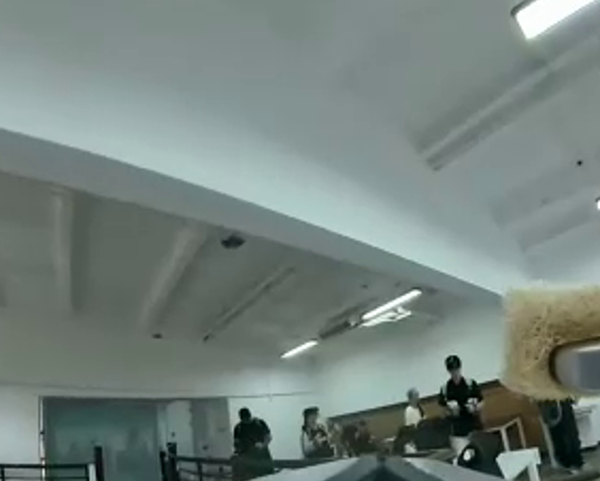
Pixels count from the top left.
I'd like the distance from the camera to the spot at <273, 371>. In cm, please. 605.0 cm.
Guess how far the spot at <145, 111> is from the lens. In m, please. 1.315 m.
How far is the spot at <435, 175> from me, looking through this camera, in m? 2.988 m.
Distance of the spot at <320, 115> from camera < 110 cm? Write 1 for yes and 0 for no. 0
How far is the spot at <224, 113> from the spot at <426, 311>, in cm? 488.9 cm.
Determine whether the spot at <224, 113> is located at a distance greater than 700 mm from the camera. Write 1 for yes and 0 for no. 1
